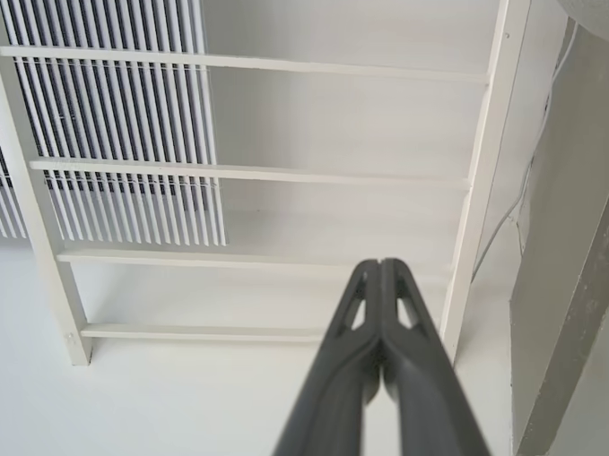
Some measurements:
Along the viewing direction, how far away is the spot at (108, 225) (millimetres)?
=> That's 983 mm.
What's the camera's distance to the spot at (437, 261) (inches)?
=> 43.8 in.
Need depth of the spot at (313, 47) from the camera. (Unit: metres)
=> That's 0.954 m.
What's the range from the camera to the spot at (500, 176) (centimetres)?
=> Its depth is about 99.1 cm.
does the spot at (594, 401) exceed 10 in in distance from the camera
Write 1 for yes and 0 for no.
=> 1
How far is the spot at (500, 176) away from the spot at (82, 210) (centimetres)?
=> It comes to 92.3 cm.
